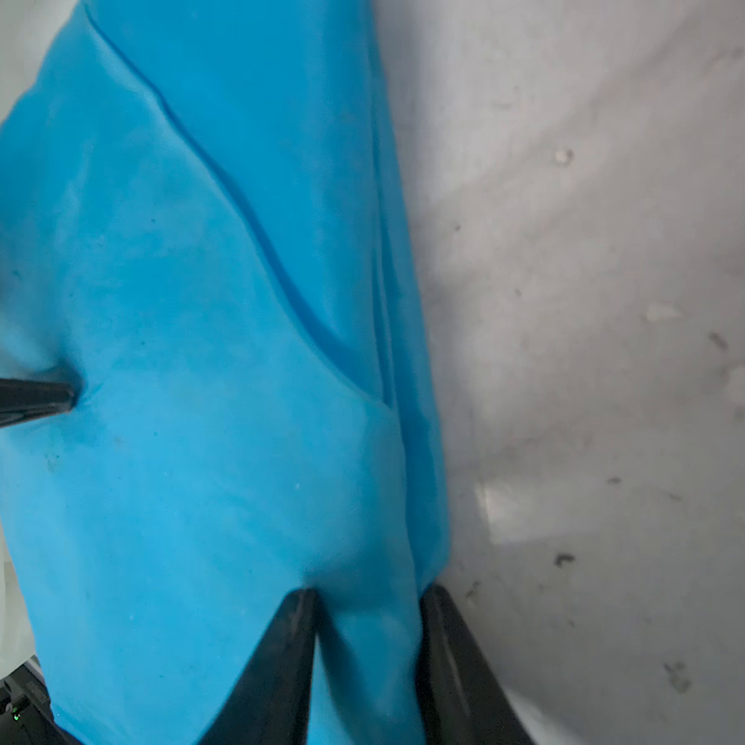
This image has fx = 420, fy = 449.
Q: How far should I advance the hand so its fingertips are level with the blue fabric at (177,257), in cm?
A: 3.3cm
Q: Give the two-axis move, ignoring depth, that centers the gripper on the blue fabric. (in cm)
A: 4.4cm left, then 6.7cm up
